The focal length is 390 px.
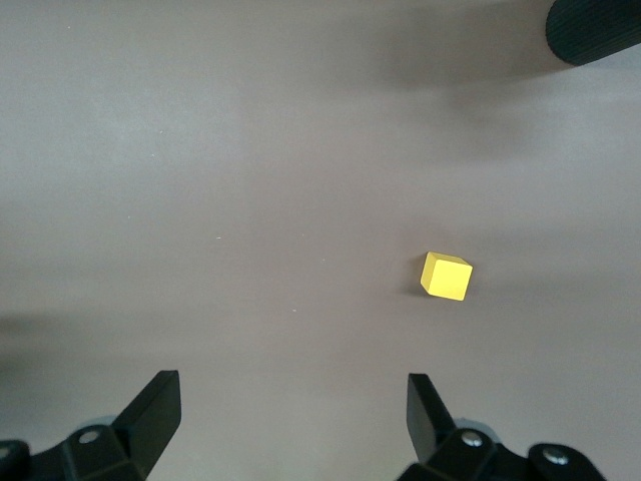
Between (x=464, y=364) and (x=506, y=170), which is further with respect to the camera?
(x=464, y=364)

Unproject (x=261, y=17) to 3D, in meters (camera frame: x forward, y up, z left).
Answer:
(0.498, 0.290, 0.079)

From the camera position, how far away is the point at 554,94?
510 millimetres

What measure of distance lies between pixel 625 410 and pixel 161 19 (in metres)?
0.887

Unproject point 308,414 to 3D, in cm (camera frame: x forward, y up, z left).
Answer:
(61.7, -27.5, 2.2)

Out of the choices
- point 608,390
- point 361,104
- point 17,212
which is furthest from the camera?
point 608,390

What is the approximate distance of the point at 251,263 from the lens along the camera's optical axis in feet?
1.856

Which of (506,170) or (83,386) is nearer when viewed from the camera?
(506,170)

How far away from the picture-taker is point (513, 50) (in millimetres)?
500

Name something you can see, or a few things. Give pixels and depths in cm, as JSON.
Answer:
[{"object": "block", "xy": [447, 278], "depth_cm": 51.2}]

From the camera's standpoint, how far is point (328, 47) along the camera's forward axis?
0.503 metres

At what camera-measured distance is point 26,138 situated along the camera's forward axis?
1.755 ft

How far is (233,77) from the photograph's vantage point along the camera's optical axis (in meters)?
0.514

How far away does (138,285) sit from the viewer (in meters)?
0.577

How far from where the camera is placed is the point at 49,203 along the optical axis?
55.3 cm

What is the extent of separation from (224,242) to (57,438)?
0.447 metres

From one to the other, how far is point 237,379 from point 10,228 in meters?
0.402

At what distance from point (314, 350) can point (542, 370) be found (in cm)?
35.2
